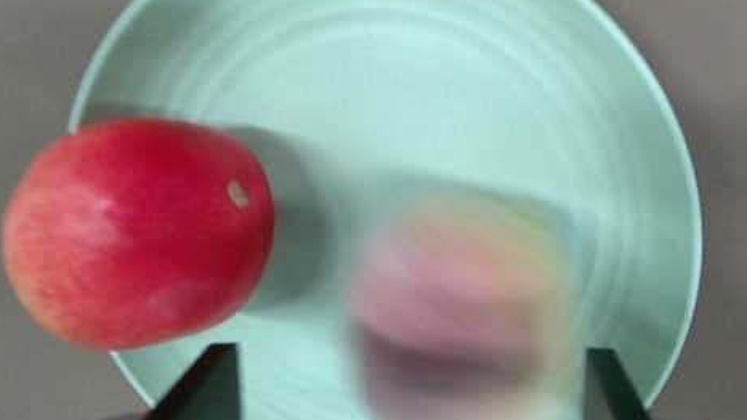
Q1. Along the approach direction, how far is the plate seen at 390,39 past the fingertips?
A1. 65 millimeters.

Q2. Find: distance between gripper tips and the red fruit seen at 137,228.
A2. 84 millimeters.

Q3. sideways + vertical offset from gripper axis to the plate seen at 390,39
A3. 12 millimeters to the left / 88 millimeters up.

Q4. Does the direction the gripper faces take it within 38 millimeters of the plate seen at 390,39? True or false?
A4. False.

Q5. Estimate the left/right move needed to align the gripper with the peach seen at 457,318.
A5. 11 millimeters to the right.

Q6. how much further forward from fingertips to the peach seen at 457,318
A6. 60 millimeters.

